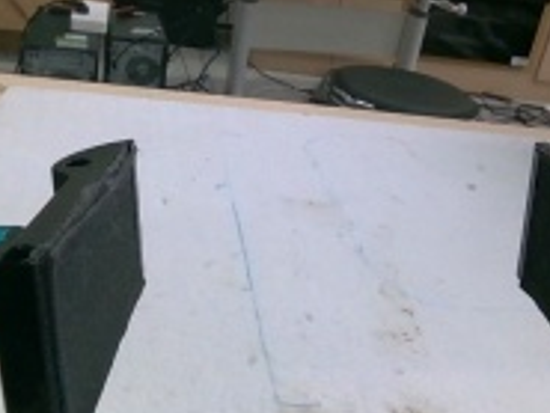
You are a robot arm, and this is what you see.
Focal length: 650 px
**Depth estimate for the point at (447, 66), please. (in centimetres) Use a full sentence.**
From the lens, the point at (447, 66) is about 282.1 centimetres away.

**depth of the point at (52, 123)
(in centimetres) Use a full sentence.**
The point at (52, 123) appears at a camera distance of 37.7 centimetres.

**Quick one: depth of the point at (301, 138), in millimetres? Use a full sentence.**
The z-distance from the camera to the point at (301, 138) is 409 millimetres.

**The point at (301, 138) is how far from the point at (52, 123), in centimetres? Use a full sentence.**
The actual distance between the point at (52, 123) and the point at (301, 138) is close to 15.2 centimetres.

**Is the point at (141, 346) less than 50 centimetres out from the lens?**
yes

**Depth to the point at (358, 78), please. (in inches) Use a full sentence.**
The point at (358, 78) has a depth from the camera of 52.5 inches.

